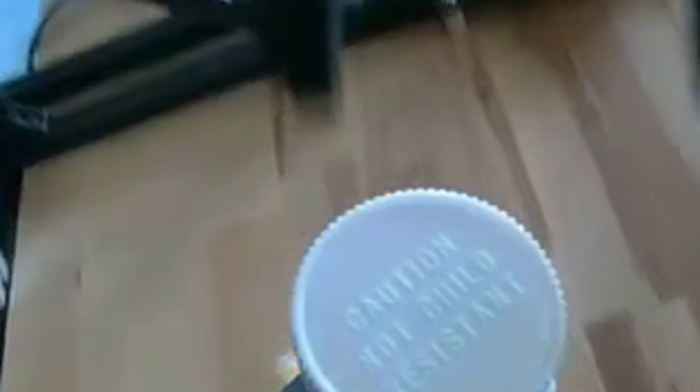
[request] From the camera's point of view, which is nearer: the pink bottle at [424, 357] or the point at [445, 38]? Use a full sentence.
[reply] Of the pink bottle at [424, 357] and the point at [445, 38], the camera is closer to the pink bottle at [424, 357].
[request] Calculate the distance from the pink bottle at [424, 357] to the point at [623, 219]. A rough figure will do. Use a full sentence.
[reply] Measured in 3D, the distance from the pink bottle at [424, 357] to the point at [623, 219] is 30 centimetres.
[request] Estimate depth: the point at [90, 234]. A rough figure will do. Use a full sentence.
[reply] Along the camera's viewing axis, the point at [90, 234] is 44 centimetres out.
[request] camera to the point at [623, 219] distance pls
A rough figure will do. Use a full sentence.
[reply] Measured from the camera, the point at [623, 219] is 34 centimetres away.
[request] So how far away from us is the point at [117, 351] in this picture? A rough figure will do. Tell me briefly.
[reply] The depth of the point at [117, 351] is 39 centimetres.
[request] Tell me how far into the scene the point at [478, 186] sits, measured from the camera. A rough figure will do. Answer in a sentence.
[reply] The distance between the camera and the point at [478, 186] comes out to 37 centimetres.
